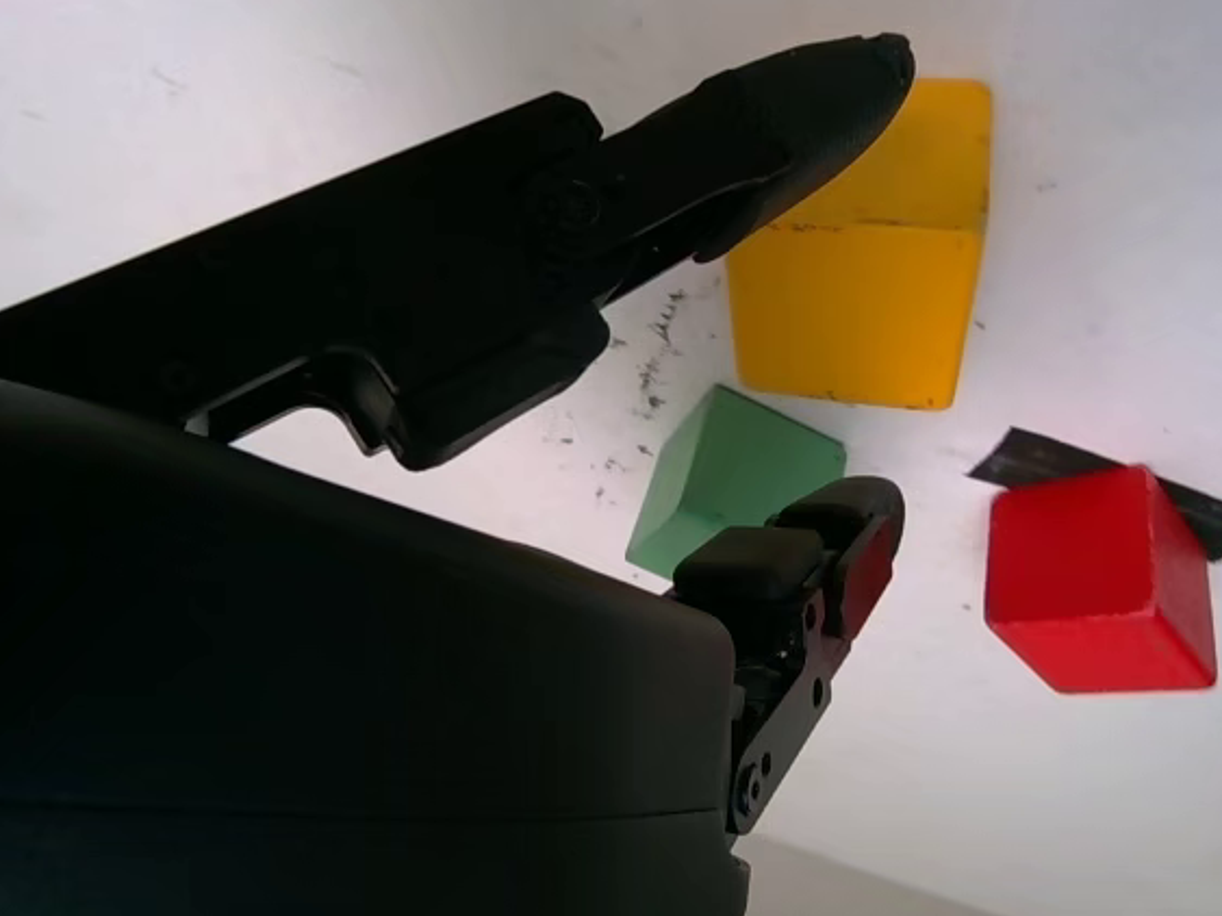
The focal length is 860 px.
Operator: After swapping the red block located at (1099,598) with the green block located at (736,463), is the green block located at (736,463) on the right or left side of the red block located at (1099,598), as seen by the camera?
Robot: Right
Operator: Seen by the camera, which item is not farther left, the green block located at (736,463) or the red block located at (1099,598)?
Robot: The red block
Operator: Trimming the picture strip by strip from its top, does the red block located at (1099,598) survive longer than the yellow block located at (851,294)?
Robot: Yes
